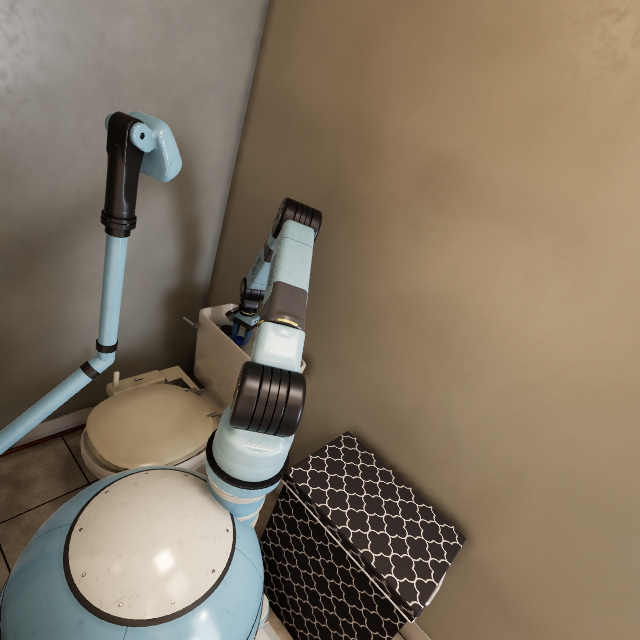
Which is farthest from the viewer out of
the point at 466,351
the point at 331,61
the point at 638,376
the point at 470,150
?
the point at 331,61

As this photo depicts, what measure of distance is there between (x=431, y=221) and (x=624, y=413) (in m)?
0.66

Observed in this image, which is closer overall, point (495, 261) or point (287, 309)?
point (287, 309)

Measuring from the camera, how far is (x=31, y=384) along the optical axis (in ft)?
4.93

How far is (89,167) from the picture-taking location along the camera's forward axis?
1.24 m

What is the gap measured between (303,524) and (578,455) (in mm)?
774

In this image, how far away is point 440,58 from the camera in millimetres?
1036

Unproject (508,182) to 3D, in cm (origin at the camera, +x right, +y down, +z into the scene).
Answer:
(46.4, -33.8, 98.5)

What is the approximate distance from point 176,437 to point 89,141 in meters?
0.97

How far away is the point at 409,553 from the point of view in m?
1.10

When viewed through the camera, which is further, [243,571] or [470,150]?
[470,150]

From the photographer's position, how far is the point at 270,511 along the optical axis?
1719 mm

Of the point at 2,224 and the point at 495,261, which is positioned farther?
the point at 2,224

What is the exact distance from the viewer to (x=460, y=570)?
1.27 meters

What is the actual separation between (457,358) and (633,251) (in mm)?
478

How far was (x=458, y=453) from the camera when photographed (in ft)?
3.94

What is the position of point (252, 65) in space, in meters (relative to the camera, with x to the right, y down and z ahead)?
(-0.243, -0.917, 1.443)

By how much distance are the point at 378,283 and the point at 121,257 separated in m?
0.80

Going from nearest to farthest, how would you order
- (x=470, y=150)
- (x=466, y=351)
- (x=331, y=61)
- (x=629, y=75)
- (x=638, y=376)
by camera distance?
(x=629, y=75) → (x=638, y=376) → (x=470, y=150) → (x=466, y=351) → (x=331, y=61)

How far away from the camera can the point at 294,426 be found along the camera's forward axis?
2.546 feet

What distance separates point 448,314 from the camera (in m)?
1.14

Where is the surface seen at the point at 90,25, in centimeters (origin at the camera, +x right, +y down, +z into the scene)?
(-60.9, -78.1, 106.1)

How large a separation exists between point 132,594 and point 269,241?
0.88m
